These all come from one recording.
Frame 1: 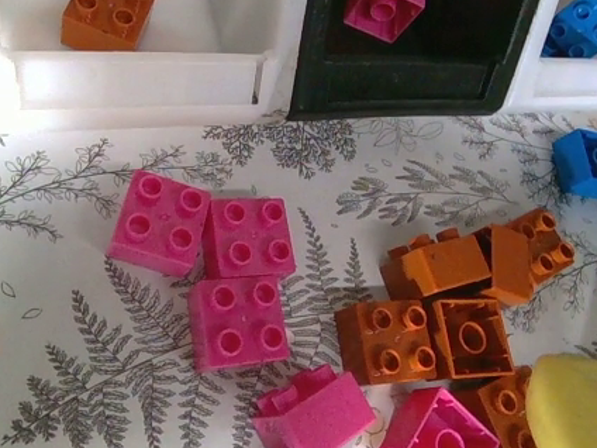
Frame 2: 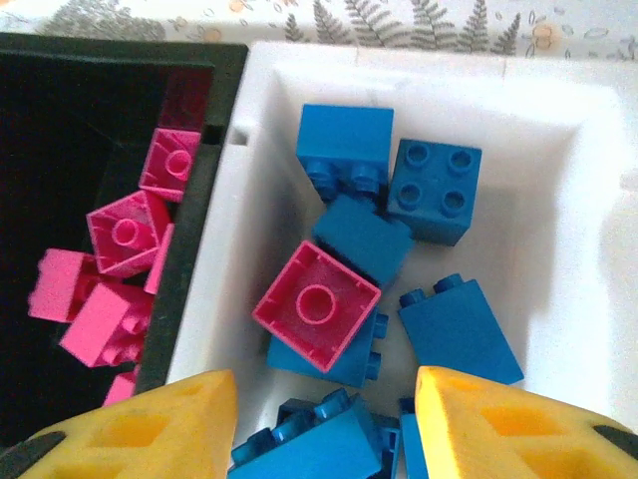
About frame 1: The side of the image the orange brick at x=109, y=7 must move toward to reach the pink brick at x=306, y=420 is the right.
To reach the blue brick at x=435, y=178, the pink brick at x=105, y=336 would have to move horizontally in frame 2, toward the right.
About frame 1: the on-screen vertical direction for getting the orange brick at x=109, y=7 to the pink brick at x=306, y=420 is down
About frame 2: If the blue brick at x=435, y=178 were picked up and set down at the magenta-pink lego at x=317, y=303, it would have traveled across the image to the left.
